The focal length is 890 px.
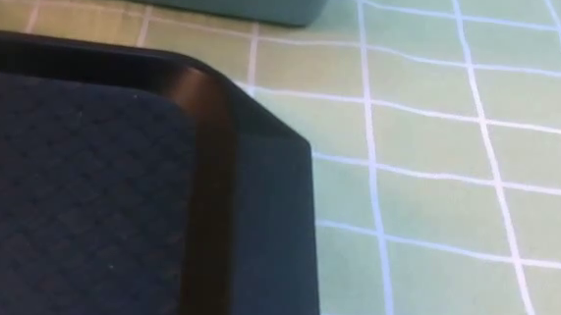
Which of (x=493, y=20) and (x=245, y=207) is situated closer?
(x=245, y=207)

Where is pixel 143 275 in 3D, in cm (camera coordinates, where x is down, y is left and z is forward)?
(3.8, 4.4, 28.3)

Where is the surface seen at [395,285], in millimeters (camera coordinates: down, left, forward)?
(43, -38, 300)

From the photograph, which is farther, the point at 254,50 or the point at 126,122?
the point at 254,50

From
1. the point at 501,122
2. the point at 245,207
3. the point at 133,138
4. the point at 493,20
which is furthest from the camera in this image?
the point at 493,20

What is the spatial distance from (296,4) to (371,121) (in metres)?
0.068

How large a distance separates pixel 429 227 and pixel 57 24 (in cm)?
18.3

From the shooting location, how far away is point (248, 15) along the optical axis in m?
0.404

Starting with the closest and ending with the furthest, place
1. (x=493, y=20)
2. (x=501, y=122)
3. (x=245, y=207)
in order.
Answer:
(x=245, y=207) → (x=501, y=122) → (x=493, y=20)

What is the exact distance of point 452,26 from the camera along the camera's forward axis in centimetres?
43.2

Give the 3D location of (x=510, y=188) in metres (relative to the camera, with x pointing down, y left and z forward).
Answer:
(0.012, -0.088, 0.347)

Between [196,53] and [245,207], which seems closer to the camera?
[245,207]

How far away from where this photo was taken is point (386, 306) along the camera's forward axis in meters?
0.292

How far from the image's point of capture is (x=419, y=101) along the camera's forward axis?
383 millimetres

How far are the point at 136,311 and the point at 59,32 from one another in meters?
0.157

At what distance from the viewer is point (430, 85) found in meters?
0.393

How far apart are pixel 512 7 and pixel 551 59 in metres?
0.045

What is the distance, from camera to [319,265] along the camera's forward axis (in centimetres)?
30.1

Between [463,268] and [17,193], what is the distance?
15.6 cm

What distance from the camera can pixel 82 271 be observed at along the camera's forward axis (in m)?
0.279

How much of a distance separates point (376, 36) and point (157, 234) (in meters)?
0.167

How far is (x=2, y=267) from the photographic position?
0.903 ft

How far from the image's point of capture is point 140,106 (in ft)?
1.136
